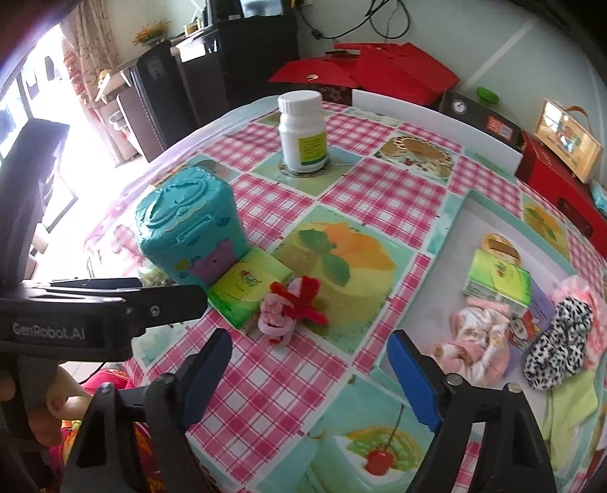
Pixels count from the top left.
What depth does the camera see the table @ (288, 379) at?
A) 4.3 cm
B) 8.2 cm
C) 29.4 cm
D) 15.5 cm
D)
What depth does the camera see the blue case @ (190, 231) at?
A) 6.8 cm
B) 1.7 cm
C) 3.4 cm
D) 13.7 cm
D)
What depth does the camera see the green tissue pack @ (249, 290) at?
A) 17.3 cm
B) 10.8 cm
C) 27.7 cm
A)
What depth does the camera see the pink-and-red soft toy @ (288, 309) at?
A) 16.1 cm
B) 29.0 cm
A)
